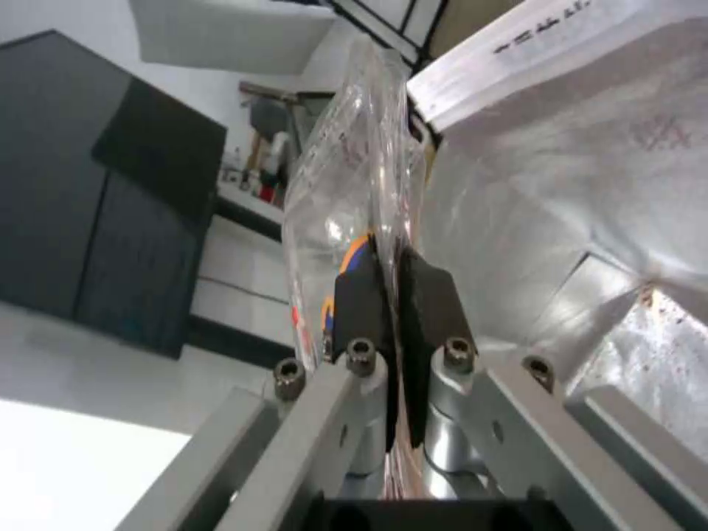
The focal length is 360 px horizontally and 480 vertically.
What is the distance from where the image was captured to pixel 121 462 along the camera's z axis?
752 mm

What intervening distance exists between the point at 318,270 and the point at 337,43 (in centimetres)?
276.7

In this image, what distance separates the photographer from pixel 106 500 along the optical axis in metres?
0.790

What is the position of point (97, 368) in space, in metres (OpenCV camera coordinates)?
(-0.539, 0.162, 0.739)

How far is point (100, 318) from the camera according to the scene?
0.638m

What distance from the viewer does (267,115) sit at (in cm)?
238.7

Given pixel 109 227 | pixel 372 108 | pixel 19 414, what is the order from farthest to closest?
pixel 109 227 > pixel 19 414 > pixel 372 108

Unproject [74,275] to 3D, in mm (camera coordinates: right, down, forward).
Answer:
(-516, 14, 650)

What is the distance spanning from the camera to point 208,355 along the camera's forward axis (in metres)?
0.910

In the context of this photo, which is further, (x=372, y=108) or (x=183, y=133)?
(x=183, y=133)

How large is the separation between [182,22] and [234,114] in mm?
1369

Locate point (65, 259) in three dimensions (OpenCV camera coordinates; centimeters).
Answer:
(-54.1, -0.7, 65.8)

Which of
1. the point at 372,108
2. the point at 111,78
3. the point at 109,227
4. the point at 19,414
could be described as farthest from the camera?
the point at 111,78

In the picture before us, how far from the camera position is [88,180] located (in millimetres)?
809

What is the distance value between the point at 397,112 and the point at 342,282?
57 mm

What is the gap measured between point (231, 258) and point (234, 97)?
5.197ft

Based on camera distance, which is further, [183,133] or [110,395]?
[183,133]

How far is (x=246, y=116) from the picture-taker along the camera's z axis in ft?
8.301

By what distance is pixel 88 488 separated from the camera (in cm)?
76.3

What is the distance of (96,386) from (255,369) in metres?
0.359

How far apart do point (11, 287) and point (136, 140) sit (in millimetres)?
523

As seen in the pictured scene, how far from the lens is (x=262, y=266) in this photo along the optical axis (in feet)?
4.185

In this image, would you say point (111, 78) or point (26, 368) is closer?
point (26, 368)
